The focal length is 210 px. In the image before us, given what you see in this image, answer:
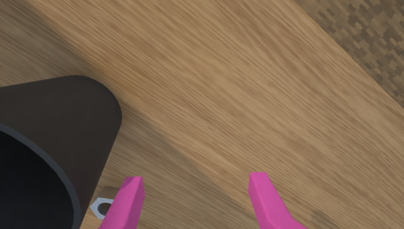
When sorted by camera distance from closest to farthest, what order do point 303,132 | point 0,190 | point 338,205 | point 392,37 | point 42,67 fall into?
point 0,190 < point 42,67 < point 303,132 < point 338,205 < point 392,37

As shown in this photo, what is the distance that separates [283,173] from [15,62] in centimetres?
21.8

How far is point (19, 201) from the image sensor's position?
0.394 ft

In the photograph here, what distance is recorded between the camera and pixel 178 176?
0.185m

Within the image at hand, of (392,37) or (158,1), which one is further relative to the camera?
(392,37)

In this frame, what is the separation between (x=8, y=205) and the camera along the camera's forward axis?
11.6cm

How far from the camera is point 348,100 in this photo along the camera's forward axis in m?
0.156

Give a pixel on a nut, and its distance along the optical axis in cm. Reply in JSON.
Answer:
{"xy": [101, 197], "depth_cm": 17.7}

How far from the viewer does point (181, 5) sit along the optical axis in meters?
0.130

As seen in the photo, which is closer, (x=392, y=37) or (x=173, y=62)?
(x=173, y=62)

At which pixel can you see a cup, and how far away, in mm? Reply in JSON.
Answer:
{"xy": [62, 137], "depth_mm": 85}

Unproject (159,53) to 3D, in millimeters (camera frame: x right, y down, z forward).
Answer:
(-28, -40, 142)

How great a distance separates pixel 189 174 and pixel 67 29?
138mm

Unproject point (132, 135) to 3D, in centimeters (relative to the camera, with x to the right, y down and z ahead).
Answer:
(-5.5, 1.7, 16.8)

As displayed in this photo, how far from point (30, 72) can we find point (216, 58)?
0.419ft

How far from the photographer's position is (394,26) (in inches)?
36.44

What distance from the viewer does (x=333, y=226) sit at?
0.210 m

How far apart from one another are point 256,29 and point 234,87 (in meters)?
0.040

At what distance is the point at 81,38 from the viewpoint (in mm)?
138
